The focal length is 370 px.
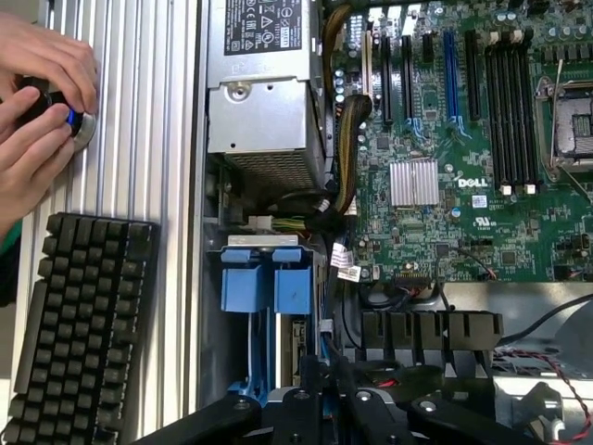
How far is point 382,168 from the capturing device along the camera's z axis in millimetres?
352

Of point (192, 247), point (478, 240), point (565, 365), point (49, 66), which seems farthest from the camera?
point (49, 66)

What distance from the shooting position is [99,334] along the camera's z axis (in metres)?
0.36

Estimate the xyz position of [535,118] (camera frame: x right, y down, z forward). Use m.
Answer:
(0.223, -0.101, 0.336)

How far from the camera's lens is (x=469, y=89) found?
34.6 centimetres

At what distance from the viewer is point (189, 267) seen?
0.21 metres

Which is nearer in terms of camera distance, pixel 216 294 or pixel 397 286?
pixel 216 294

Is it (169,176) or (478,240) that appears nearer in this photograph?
(478,240)

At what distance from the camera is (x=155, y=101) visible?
0.42m

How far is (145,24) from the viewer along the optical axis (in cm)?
43.7

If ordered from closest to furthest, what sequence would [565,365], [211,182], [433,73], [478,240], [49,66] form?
[211,182] < [565,365] < [478,240] < [433,73] < [49,66]

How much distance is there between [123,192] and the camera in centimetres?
41.3

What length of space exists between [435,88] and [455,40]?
2.08 inches

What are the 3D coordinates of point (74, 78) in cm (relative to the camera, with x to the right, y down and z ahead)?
(-24.4, -16.4, 39.7)

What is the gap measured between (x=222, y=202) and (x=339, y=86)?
193 millimetres

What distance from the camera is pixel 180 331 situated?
38.7cm

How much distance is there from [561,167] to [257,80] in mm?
281

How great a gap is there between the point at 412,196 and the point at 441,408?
26.0 centimetres

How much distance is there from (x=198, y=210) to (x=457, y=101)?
26.5cm

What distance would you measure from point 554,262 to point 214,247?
0.971 ft

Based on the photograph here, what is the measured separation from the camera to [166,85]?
0.42 metres

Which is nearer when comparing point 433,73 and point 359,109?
point 359,109

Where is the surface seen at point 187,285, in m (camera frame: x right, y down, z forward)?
(-0.063, 0.034, 0.213)
